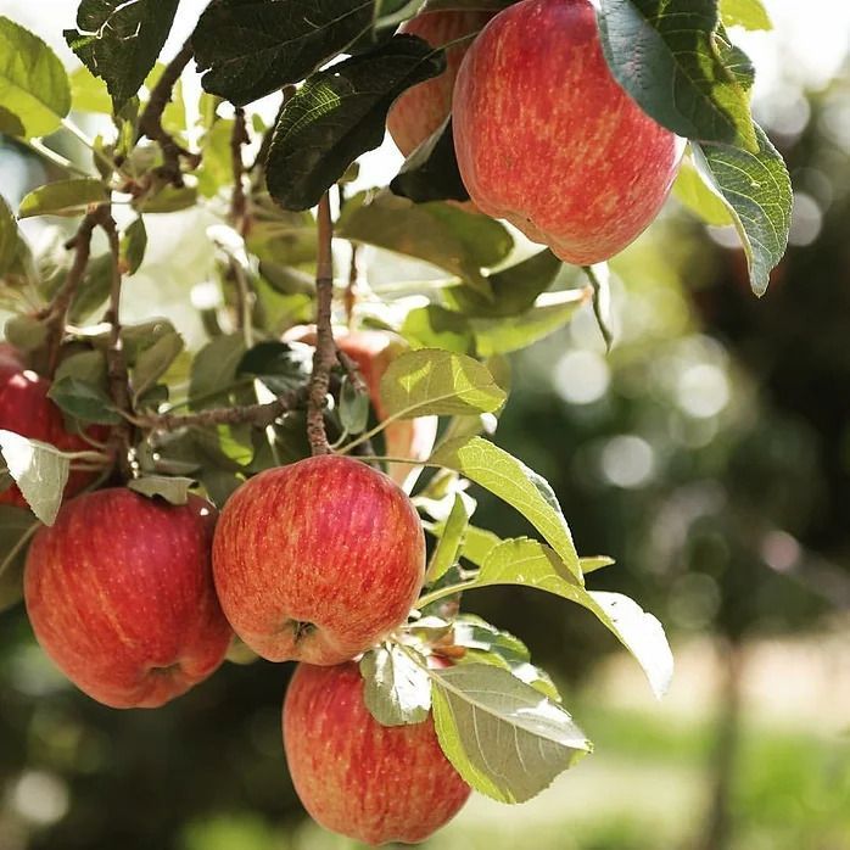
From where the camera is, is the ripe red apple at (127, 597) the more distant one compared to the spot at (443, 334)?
no
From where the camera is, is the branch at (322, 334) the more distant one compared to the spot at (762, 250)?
yes
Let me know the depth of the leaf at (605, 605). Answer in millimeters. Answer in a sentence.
Measured from the camera, the leaf at (605, 605) is 646 millimeters away.
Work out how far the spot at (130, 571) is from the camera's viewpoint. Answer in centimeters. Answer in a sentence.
Relative to the camera, the spot at (130, 571) sits at a depth of 69 centimeters.
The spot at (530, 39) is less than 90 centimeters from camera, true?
yes
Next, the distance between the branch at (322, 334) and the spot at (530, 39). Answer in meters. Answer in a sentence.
The segment joining the branch at (322, 334) and the spot at (530, 39) has a length of 0.14 meters.
